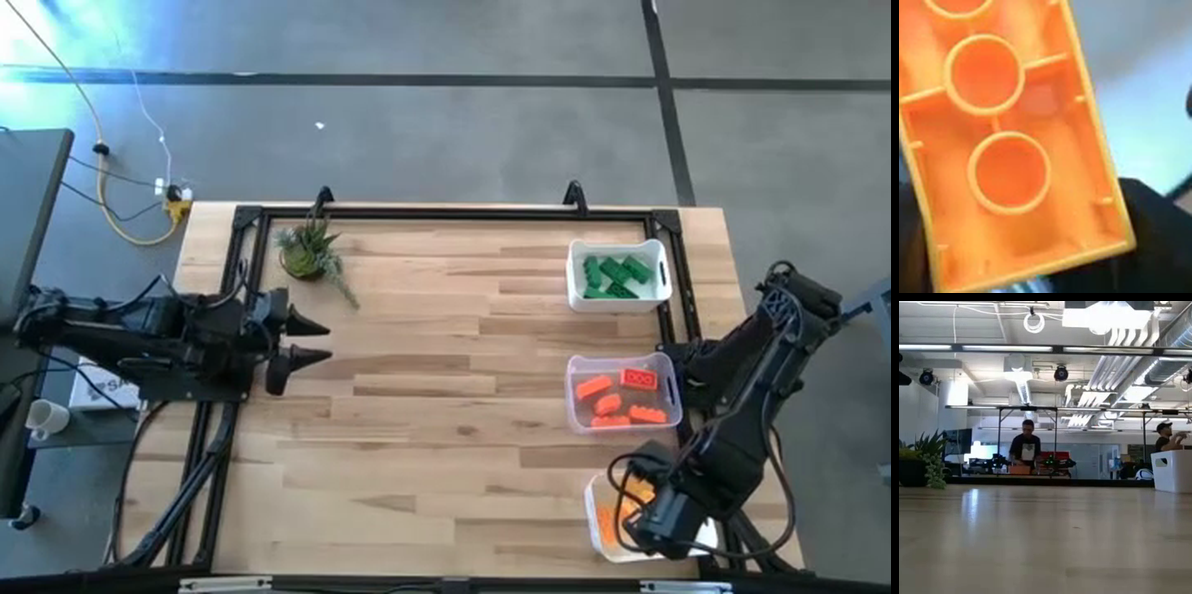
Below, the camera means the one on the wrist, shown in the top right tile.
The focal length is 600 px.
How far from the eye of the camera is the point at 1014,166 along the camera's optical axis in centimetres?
9.2

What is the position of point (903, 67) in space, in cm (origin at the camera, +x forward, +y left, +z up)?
(9.4, 2.3, 1.3)

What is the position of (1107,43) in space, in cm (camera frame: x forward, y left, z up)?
(26.7, -2.6, 4.5)

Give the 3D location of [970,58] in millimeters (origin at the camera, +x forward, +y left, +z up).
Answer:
(92, 12, 14)

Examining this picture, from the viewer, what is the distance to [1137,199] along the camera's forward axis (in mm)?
99

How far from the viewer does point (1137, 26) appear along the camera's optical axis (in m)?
0.263

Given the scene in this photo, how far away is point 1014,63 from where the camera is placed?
0.302 feet

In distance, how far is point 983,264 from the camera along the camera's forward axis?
0.300ft

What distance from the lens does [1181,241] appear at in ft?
0.277

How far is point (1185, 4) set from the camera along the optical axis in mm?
256

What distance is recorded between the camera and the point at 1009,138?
0.090 m

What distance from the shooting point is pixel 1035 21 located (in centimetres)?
9.6
